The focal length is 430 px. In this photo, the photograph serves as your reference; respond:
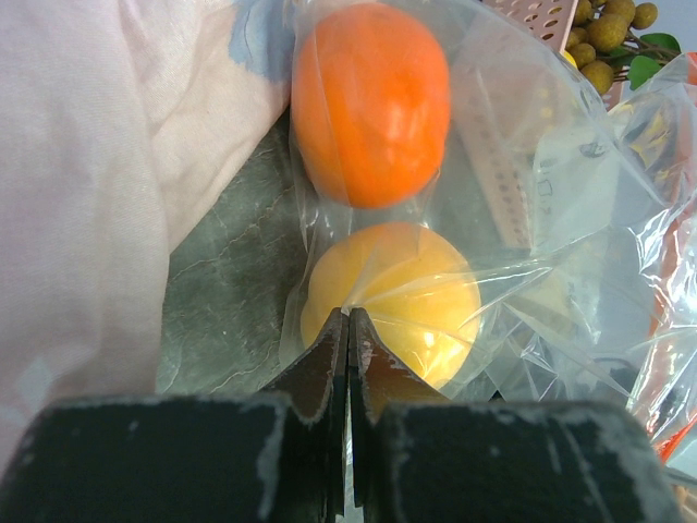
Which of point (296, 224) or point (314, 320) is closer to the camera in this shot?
point (314, 320)

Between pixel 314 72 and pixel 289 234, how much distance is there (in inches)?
2.84

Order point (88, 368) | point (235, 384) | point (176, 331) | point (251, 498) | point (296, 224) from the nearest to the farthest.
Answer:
point (251, 498), point (88, 368), point (176, 331), point (235, 384), point (296, 224)

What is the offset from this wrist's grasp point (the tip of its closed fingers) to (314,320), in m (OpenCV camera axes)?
(-0.014, 0.004, 0.018)

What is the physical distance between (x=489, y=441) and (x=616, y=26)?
1.403 ft

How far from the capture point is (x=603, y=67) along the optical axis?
340 mm

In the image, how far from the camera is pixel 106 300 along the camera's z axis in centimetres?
8.9

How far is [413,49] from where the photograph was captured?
16.2 cm

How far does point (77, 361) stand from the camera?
0.279ft

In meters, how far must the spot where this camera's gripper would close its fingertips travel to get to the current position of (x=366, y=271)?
0.021

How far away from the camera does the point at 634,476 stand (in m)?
0.030

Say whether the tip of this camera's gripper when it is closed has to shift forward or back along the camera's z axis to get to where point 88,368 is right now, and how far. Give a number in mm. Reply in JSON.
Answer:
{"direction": "back", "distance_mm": 61}

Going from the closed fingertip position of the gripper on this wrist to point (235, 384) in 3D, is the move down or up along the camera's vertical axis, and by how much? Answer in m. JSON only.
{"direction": "down", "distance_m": 0.033}

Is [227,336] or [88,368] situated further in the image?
[227,336]

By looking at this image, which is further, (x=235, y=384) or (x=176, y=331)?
(x=235, y=384)

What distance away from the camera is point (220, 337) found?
171mm

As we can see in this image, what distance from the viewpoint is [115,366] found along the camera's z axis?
0.308ft

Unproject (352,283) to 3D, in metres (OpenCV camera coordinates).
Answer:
(-0.001, 0.009, 0.160)

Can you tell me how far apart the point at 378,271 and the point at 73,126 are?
10.7cm

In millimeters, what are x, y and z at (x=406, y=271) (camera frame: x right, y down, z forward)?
(20, 4, 163)

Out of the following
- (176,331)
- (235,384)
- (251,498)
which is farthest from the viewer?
(235,384)

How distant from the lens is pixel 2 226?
7.0 cm

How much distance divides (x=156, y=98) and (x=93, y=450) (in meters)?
0.117

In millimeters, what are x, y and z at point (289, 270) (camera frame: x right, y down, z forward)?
(-31, 5, 199)

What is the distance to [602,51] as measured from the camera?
14.00 inches

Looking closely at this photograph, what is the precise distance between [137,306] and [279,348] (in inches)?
4.17

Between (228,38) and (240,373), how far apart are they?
0.131 metres
